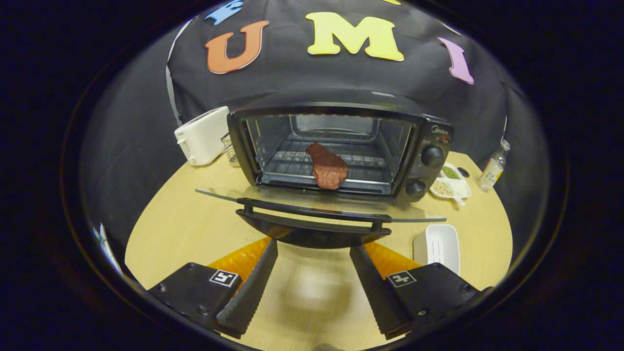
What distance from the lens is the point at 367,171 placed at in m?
0.304

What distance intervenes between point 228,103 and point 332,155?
0.566m

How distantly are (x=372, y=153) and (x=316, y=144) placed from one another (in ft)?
0.443

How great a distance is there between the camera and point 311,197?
29.9cm

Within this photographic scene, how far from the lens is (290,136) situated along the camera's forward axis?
422 mm

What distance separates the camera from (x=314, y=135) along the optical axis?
0.435 m

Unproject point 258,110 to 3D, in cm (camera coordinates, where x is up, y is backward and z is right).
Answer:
(11.0, -19.6, -8.4)

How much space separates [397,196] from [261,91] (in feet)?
2.005

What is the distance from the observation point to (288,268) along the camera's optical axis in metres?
0.190

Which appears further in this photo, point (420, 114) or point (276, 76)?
point (276, 76)

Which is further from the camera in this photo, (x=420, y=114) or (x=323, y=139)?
(x=323, y=139)

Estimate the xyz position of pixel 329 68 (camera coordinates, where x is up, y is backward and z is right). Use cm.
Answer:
(45.0, -43.1, 4.8)

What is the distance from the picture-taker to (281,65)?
429 millimetres

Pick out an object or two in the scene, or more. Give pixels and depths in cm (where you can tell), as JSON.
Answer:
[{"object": "small clear bottle", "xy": [492, 168]}, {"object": "light wooden table", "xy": [185, 229]}, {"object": "white divided dish", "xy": [451, 183]}, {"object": "black toaster oven", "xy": [341, 146], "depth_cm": 39.9}, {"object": "wire rack", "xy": [370, 163]}, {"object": "white toaster", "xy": [202, 135], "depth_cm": 37.2}]

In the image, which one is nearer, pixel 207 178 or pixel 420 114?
pixel 420 114

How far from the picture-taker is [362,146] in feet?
1.297

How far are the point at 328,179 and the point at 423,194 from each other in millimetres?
169

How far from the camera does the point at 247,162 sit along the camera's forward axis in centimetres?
26.3
